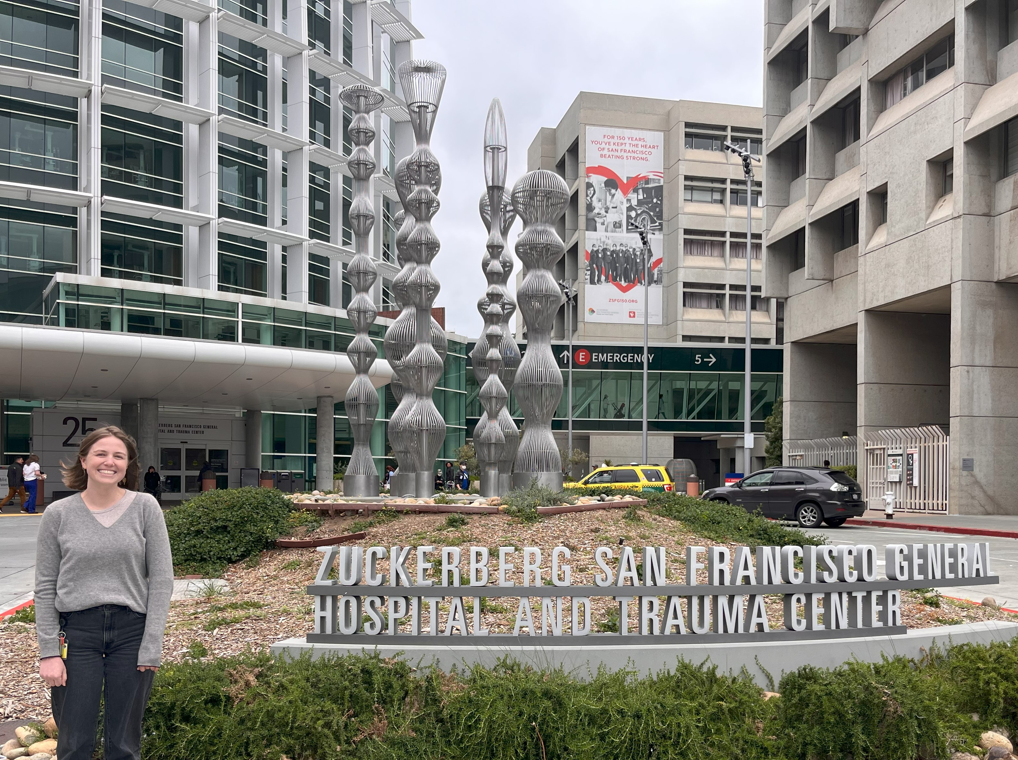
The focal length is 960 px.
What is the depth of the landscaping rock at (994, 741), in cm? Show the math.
Edges: (979, 741), (1012, 745)
Physical size ≈ 19.8 cm
Size in the image = √((1012 - 979)² + (745 - 741)²) = 33 px
Depth = focal length · physical size / size in the image = 960 · 19.8 / 33 = 576.0 cm
